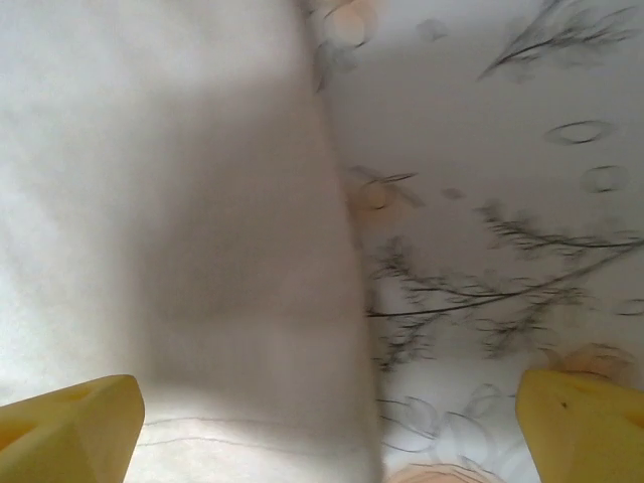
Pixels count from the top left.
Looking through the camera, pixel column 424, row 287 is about 9.3 cm away.
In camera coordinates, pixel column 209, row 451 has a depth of 11.1 cm.
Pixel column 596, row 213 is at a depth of 8.2 cm.
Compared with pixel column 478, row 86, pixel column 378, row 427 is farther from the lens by 2.3 cm.
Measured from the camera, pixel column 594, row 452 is 6.9 cm away.
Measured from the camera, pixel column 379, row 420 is 10.3 cm away.
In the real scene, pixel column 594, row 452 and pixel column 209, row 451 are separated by 9.3 cm, point to point.
